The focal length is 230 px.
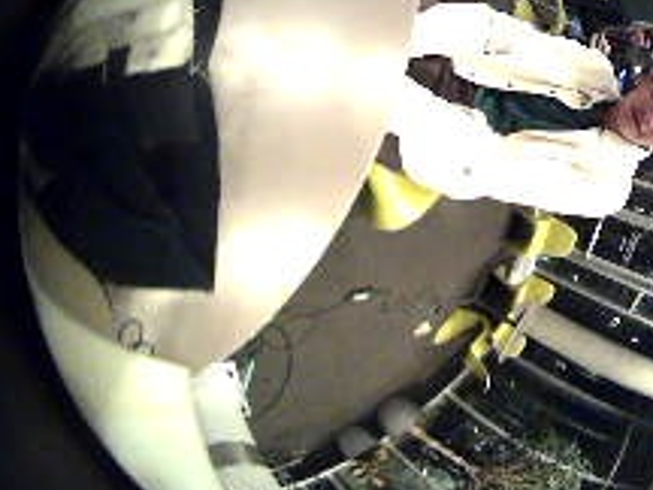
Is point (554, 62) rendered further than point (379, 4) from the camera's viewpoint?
Yes

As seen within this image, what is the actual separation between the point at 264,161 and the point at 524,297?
3365mm

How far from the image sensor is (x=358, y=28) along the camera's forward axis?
0.172m

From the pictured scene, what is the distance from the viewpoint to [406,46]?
19.4 centimetres

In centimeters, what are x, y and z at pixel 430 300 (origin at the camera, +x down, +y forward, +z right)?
(54.6, 193.8, 89.6)

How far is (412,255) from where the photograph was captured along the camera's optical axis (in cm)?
154.9

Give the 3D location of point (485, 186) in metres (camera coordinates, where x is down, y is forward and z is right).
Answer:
(-0.103, 0.342, 0.291)

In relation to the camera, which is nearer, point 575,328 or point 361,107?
point 361,107

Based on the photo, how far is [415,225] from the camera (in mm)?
1425

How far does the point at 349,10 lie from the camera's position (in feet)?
0.521

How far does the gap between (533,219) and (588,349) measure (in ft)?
7.162

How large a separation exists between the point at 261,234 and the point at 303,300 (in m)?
1.140

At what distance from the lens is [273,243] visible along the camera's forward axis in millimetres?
261

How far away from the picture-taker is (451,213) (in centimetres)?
152.7

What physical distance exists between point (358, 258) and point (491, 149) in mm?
1097

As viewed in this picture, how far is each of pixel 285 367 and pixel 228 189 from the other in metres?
1.600

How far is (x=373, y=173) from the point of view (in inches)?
25.82

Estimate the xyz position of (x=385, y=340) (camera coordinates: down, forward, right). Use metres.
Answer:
(0.820, 1.889, 0.439)

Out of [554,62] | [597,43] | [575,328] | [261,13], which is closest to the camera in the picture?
[261,13]

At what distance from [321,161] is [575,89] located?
0.569 meters

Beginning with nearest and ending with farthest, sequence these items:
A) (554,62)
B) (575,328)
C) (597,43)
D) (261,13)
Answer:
(261,13), (554,62), (597,43), (575,328)

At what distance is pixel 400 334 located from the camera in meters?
1.952

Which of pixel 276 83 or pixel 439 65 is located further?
pixel 439 65
